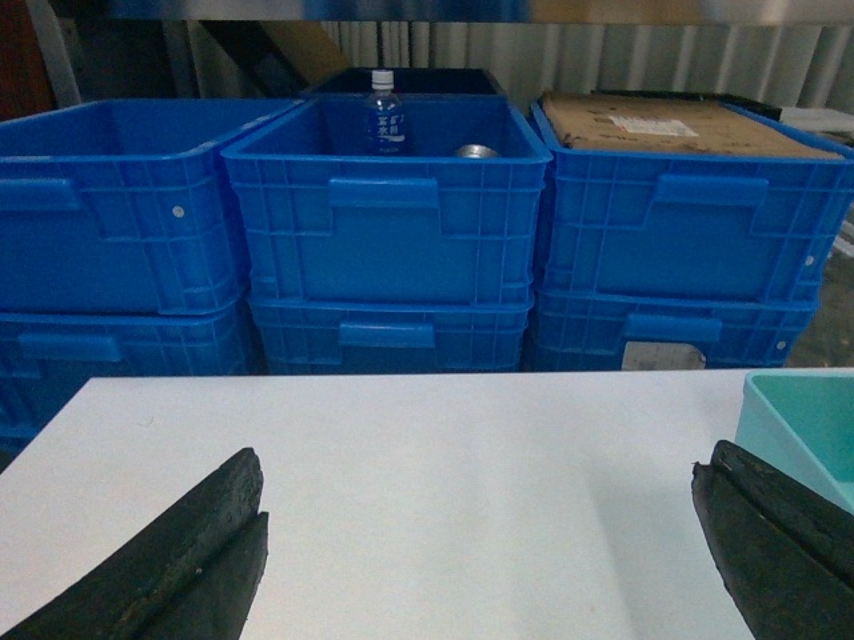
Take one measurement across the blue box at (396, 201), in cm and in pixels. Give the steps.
Real size ≈ 29.1 cm
Edges: (240, 201), (538, 201)
Size in the image = 538 − 240 = 298 px
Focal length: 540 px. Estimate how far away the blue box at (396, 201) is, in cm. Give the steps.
Distance from the camera = focal length × real size ÷ size in the image = 540 × 29.1 ÷ 298 = 52.7 cm
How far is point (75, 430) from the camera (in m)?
0.487
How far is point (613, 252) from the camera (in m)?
0.586
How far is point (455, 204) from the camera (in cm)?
52.2
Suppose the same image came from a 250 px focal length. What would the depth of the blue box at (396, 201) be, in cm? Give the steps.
Distance from the camera = focal length × real size ÷ size in the image = 250 × 29.1 ÷ 298 = 24.4 cm
